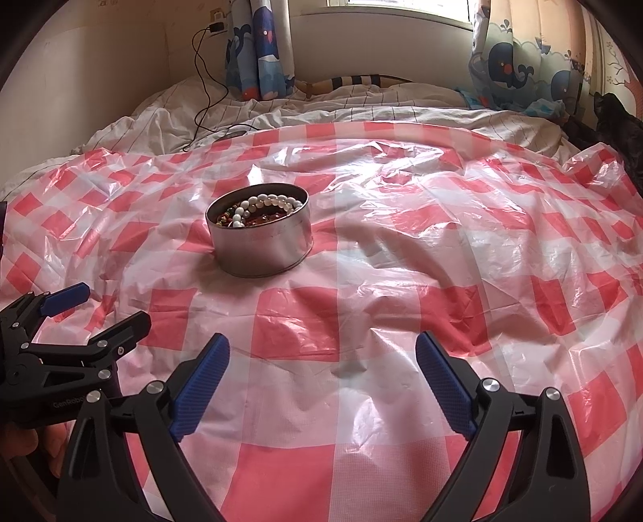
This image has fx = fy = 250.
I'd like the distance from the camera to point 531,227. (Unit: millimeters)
188
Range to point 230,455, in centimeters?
10.5
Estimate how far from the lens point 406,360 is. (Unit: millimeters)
136
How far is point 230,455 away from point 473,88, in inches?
46.5
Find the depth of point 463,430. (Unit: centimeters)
5.9
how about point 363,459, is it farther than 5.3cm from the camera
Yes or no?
Yes.
